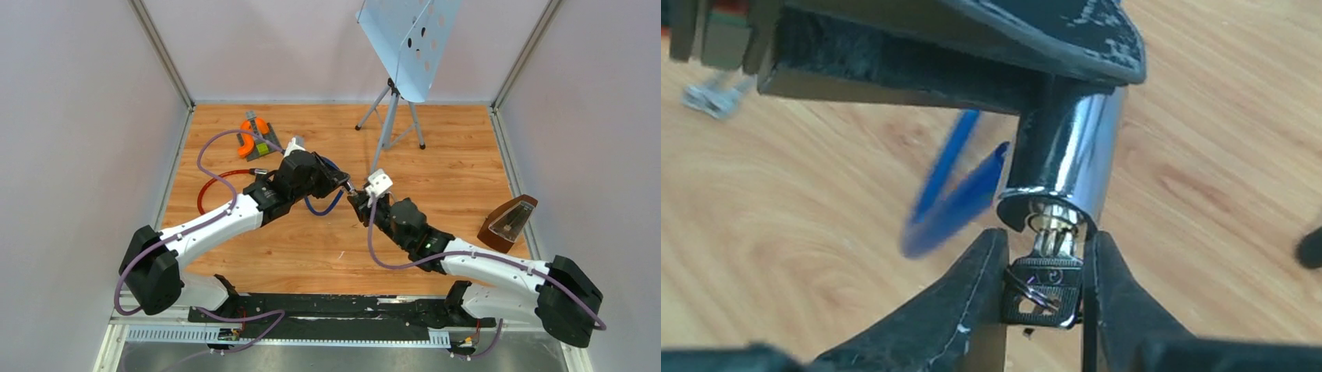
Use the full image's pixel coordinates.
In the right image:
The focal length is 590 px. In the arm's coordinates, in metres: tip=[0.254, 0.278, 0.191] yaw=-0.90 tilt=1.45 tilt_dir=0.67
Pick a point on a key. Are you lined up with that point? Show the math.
Key: at (1042, 285)
Where the gripper would land if it went straight down: (1037, 245)
Offset right in the image ≈ 0.001 m
Offset up in the image ≈ -0.018 m
Image right, in the arm's axes = (cos(yaw), sin(yaw)) = (cos(-0.90), sin(-0.90)) = (0.622, -0.783)
Image up, in the arm's axes = (-sin(yaw), cos(yaw)) = (0.783, 0.622)
Move = offset right · image right + offset up · image up = 0.001 · (0.622, -0.783) + (-0.018) · (0.783, 0.622) = (-0.013, -0.012) m
New position = tip + move = (0.254, 0.278) + (-0.013, -0.012) = (0.241, 0.266) m
Length of the move = √((-0.013)² + (-0.012)²) = 0.018 m
Lined up (within 0.02 m)? 0.018 < 0.02, so yes
